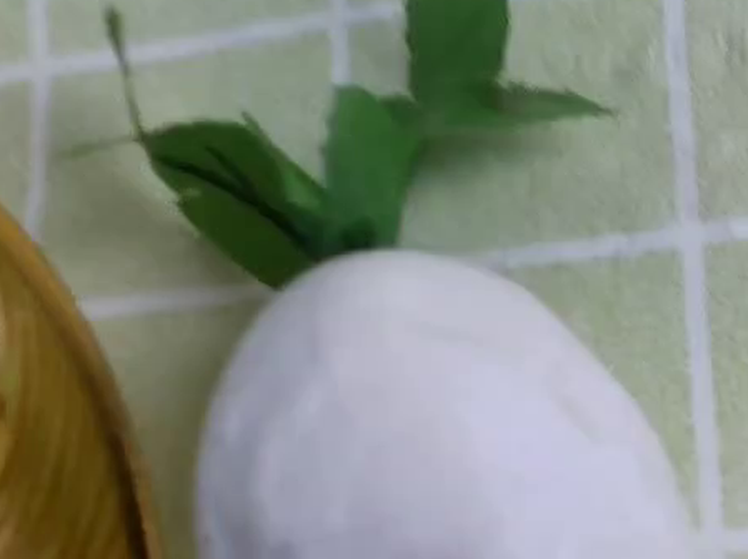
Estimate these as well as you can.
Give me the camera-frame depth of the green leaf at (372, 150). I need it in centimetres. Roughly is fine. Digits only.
20

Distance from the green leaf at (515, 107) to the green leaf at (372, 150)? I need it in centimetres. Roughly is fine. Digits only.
2

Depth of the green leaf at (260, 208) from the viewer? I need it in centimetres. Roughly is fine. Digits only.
20

